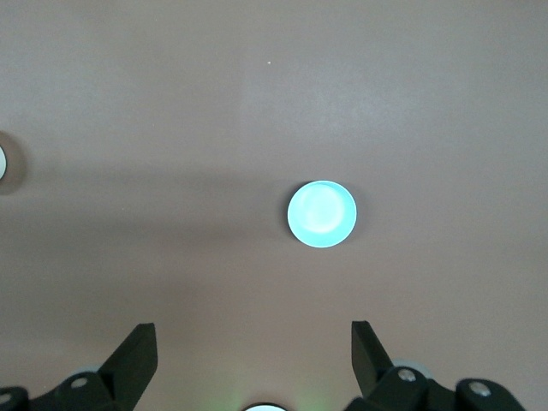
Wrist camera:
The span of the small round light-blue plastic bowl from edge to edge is 12 cm.
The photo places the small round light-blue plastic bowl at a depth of 61 cm.
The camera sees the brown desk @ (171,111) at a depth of 58 cm.
